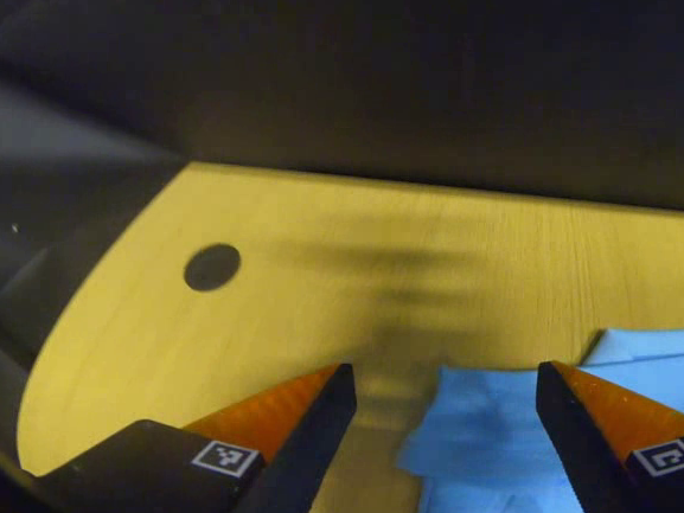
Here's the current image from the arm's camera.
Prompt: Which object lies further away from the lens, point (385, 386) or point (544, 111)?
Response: Point (385, 386)

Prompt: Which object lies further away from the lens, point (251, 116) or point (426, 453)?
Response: Point (251, 116)

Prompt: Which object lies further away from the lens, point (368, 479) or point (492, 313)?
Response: Point (492, 313)

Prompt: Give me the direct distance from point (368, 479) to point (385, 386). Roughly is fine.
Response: 7 centimetres

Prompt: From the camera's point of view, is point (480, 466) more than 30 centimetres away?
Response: No

